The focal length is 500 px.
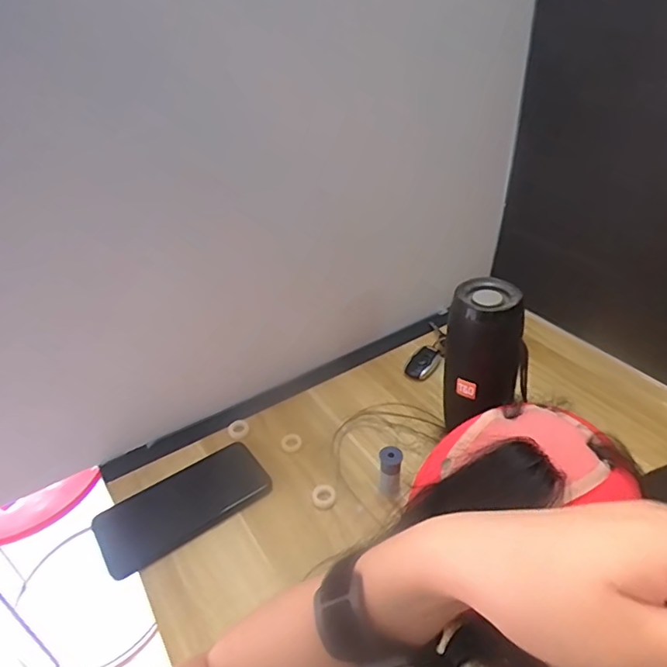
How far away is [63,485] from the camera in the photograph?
0.916m

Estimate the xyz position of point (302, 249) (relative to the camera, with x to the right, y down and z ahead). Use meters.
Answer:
(-0.031, -0.084, 0.497)

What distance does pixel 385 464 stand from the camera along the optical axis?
47.7 centimetres

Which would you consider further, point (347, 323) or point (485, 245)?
point (485, 245)

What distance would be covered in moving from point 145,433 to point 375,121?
41.2 cm

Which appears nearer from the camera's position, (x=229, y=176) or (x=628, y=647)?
(x=628, y=647)

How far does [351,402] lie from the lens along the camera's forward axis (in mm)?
600

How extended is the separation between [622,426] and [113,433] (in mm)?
560

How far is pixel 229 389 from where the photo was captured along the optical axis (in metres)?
0.590

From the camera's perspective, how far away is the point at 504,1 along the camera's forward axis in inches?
21.29

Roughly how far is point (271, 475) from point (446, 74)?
461 mm

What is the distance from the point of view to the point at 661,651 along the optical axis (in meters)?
0.157

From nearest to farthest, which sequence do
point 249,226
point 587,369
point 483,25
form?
point 249,226, point 483,25, point 587,369

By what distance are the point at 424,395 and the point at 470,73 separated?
374mm

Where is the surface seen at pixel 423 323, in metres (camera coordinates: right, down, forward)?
(0.130, -0.014, 0.724)

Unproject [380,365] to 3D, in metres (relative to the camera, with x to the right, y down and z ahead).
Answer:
(0.062, 0.043, 0.657)

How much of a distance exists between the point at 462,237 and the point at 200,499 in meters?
0.470

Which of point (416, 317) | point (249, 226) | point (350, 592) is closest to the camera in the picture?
point (350, 592)

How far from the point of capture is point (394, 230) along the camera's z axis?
600mm

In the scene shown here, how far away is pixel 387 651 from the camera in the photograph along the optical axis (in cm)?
23.7

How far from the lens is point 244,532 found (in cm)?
47.4

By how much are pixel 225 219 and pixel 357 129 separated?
7.31 inches

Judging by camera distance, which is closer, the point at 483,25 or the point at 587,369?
the point at 483,25
